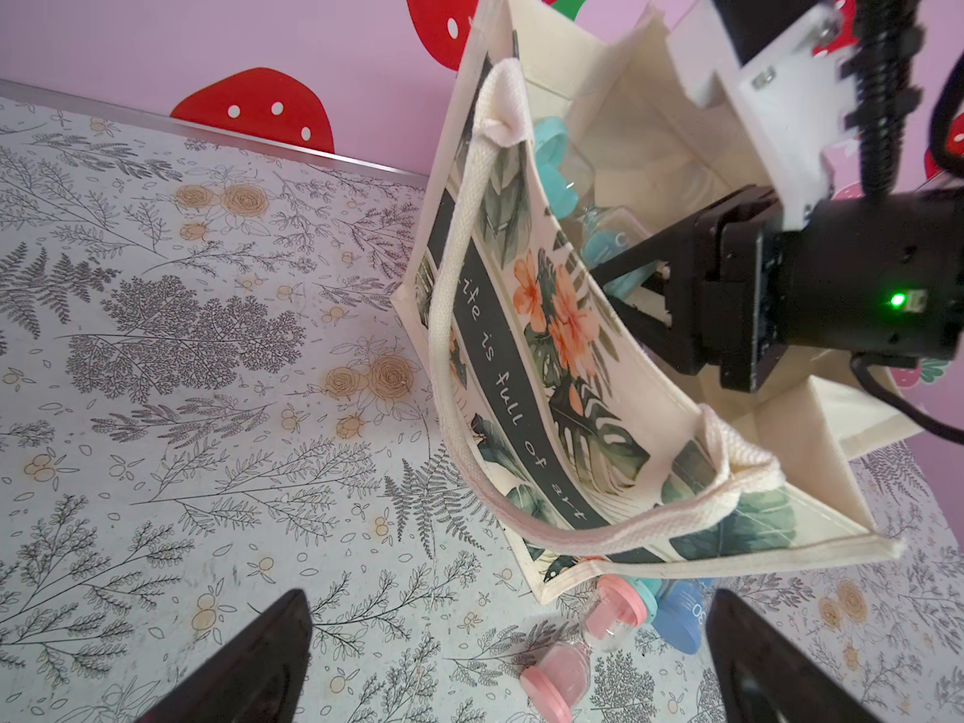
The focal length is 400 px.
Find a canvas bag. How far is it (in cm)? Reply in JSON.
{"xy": [619, 480], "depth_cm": 18.9}
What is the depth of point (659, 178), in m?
0.276
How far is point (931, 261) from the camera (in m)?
0.131
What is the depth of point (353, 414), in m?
0.342
